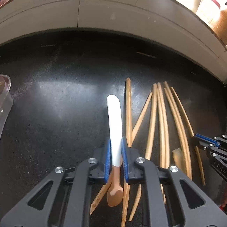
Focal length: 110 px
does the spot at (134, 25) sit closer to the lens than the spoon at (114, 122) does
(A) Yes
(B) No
B
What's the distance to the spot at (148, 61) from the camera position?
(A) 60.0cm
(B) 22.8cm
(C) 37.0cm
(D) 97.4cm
B
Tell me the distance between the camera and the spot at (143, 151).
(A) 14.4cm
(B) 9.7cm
A
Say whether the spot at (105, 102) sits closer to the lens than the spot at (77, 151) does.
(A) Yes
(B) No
B
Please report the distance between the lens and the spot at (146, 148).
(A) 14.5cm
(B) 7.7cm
A
